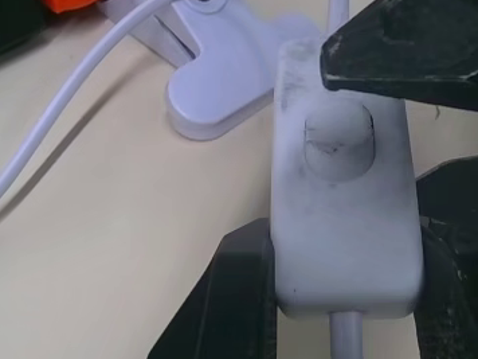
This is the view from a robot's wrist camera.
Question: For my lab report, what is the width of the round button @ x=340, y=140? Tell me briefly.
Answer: I'd put it at 1.1 centimeters.

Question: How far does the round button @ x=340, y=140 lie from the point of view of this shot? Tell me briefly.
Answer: The camera is 8.6 centimeters from the round button @ x=340, y=140.

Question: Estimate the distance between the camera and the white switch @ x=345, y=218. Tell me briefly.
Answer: Looks like 8.2 centimeters.

